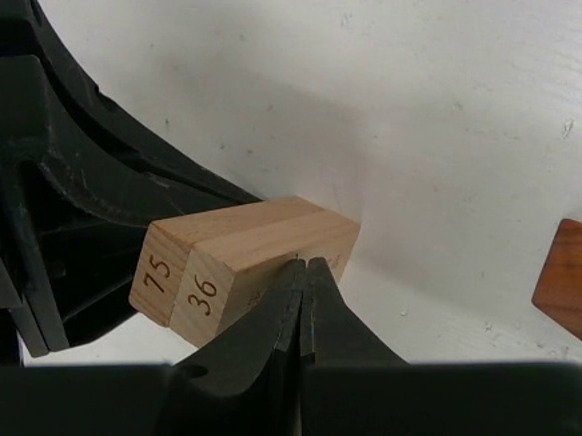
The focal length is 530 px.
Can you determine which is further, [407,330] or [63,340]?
[407,330]

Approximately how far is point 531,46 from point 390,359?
0.388ft

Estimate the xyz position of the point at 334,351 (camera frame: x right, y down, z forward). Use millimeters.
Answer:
(7, 21, 83)

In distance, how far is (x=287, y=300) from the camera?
0.357 ft

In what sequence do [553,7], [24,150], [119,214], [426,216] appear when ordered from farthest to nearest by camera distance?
[426,216] > [553,7] > [119,214] > [24,150]

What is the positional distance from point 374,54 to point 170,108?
9.3cm

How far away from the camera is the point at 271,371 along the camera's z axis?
0.247ft

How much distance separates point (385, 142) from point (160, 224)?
8.3cm

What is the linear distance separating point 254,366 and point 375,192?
115 millimetres

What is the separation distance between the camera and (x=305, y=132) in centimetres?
19.4

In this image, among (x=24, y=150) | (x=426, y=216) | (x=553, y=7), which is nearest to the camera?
(x=24, y=150)

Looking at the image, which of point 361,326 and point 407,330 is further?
point 407,330

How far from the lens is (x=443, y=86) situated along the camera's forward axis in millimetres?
166

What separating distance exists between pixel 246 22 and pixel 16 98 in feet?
0.405

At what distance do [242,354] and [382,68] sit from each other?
0.405 ft

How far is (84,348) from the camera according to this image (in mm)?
272

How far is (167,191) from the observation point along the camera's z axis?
0.150 m

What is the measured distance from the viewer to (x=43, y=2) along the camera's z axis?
255mm

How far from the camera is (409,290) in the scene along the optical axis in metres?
0.181

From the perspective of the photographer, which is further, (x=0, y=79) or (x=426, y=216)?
(x=426, y=216)

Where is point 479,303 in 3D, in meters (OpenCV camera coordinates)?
(0.062, 0.028, 0.169)

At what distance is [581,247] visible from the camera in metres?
0.145

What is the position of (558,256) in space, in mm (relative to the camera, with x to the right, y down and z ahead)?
(80, 12, 152)
